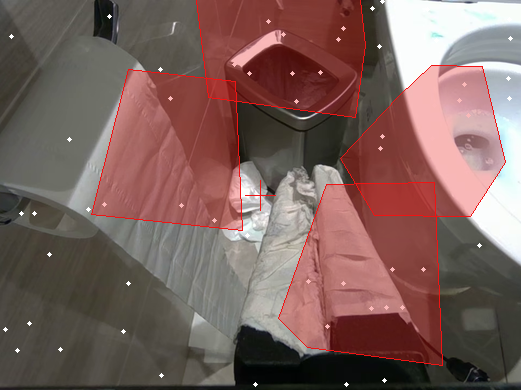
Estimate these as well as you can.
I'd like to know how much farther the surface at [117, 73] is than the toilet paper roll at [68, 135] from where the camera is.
about 2.8 centimeters
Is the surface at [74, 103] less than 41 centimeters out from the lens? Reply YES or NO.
YES
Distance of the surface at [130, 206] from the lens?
about 22.0 centimeters
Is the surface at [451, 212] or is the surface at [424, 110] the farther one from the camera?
the surface at [424, 110]
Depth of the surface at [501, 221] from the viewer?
about 35.8 centimeters
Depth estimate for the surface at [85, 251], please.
about 34.6 centimeters
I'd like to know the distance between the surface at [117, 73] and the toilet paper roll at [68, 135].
about 5.1 centimeters
